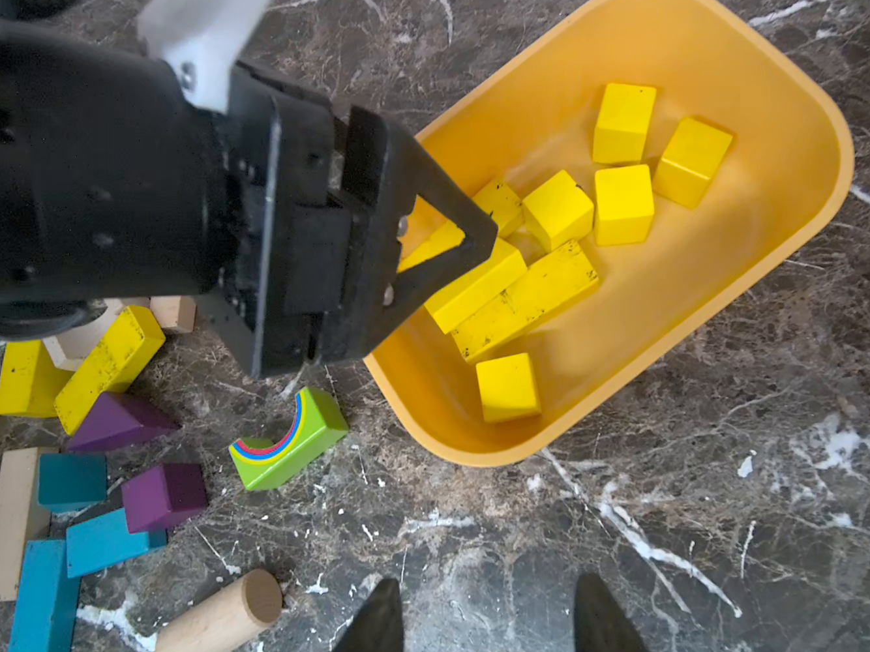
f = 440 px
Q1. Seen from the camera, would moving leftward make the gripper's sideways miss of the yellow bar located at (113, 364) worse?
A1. no

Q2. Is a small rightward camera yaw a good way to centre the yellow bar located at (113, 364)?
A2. no

